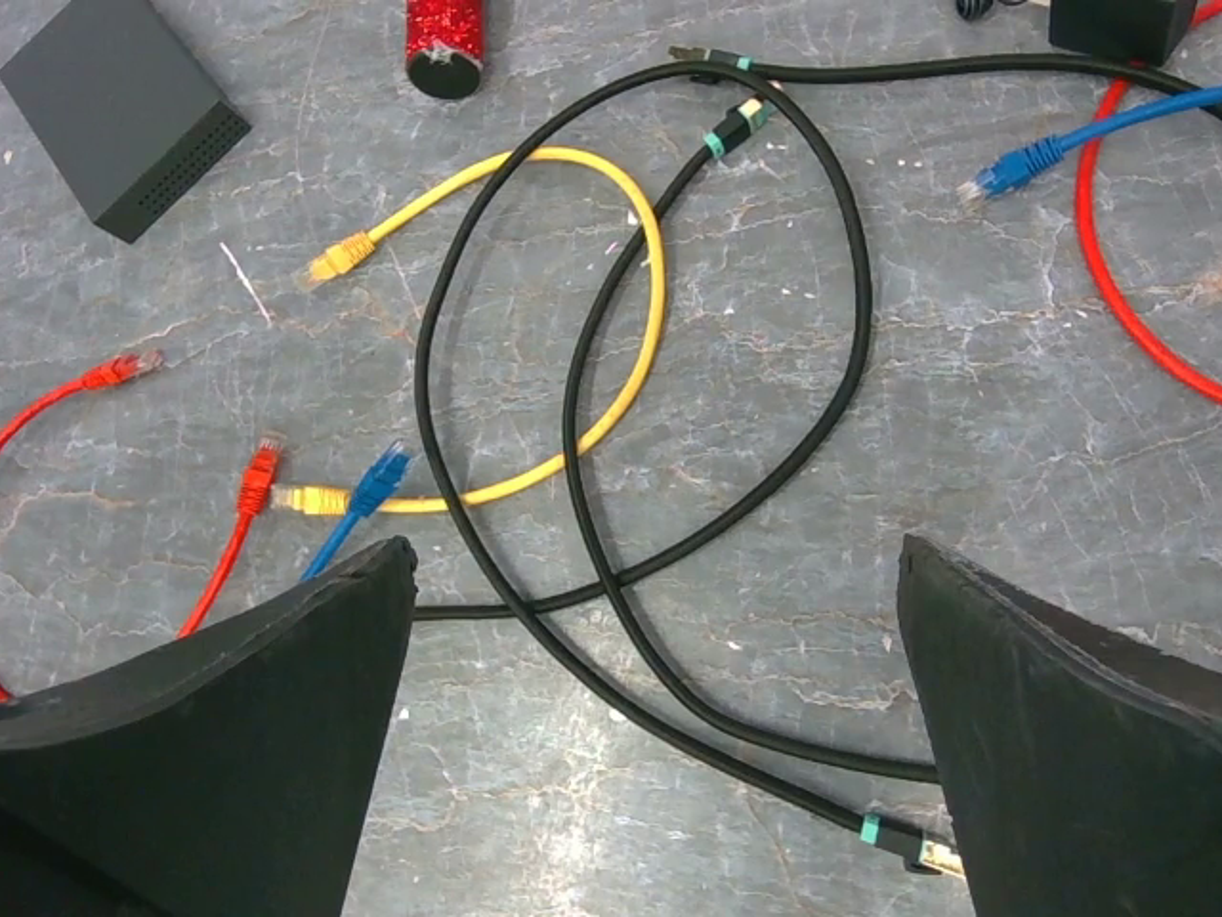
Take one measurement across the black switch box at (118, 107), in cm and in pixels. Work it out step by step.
Actual span ≈ 10.2 cm
Endpoints: (54, 160), (189, 51)
Span in the image = √((189 - 54)² + (160 - 51)²) = 174 px
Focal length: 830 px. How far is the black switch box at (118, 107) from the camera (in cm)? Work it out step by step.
Distance from the camera = focal length × actual span / span in the image = 830 × 10.2 / 174 = 48.7 cm
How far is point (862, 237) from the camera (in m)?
0.348
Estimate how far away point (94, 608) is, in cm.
41.8
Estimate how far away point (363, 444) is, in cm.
40.0
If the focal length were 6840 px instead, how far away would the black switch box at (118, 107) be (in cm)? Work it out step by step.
Distance from the camera = focal length × actual span / span in the image = 6840 × 10.2 / 174 = 401.0 cm
